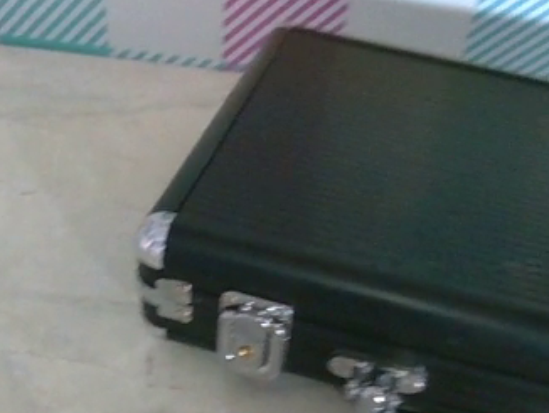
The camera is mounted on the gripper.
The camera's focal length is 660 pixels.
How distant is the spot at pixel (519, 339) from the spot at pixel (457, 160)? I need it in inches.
3.9 in

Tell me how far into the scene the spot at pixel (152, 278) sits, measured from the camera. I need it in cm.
25.3 cm

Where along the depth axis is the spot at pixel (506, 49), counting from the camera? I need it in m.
0.487 m

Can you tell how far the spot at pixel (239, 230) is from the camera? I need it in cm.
24.9 cm

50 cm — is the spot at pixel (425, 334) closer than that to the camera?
yes

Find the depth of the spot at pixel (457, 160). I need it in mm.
297 mm

